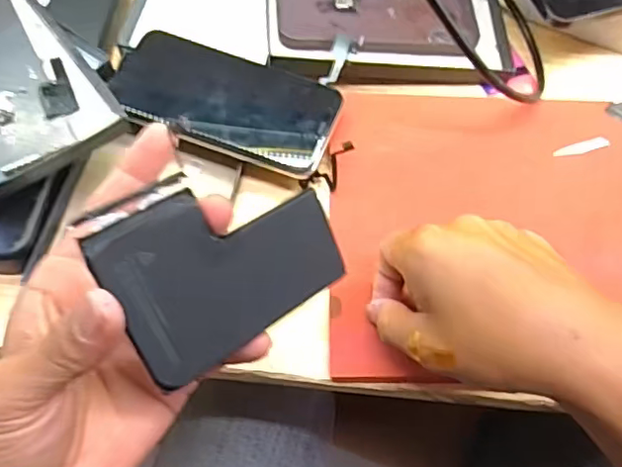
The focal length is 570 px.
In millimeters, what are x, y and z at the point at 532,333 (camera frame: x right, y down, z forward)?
(91, 41, 228)

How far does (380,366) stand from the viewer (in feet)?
1.038

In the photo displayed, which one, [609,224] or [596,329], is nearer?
[596,329]

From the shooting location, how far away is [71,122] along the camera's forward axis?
1.104 feet

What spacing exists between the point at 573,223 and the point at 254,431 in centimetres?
26.0

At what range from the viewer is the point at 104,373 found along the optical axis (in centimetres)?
25.1

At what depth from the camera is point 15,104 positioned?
33.8 cm

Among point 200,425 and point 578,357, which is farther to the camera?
point 200,425

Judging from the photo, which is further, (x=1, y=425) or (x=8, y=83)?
(x=8, y=83)

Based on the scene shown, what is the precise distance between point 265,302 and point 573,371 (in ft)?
0.415

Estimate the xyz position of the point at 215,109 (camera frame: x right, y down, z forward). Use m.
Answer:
(-0.059, -0.077, 0.362)

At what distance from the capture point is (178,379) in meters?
0.214

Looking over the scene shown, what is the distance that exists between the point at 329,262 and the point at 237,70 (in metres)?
0.188

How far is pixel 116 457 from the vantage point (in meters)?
0.246

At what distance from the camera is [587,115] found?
1.253ft

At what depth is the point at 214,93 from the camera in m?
0.368

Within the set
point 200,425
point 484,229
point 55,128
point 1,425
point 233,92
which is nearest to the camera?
point 1,425

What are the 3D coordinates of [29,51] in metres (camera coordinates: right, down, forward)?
(-0.167, -0.108, 0.358)

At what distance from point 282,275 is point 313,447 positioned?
0.234 m

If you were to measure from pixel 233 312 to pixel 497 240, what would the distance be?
4.91 inches

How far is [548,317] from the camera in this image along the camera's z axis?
0.227 metres

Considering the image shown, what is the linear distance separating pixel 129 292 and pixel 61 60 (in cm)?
21.8

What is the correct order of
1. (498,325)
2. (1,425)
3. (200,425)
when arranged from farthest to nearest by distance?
(200,425), (498,325), (1,425)
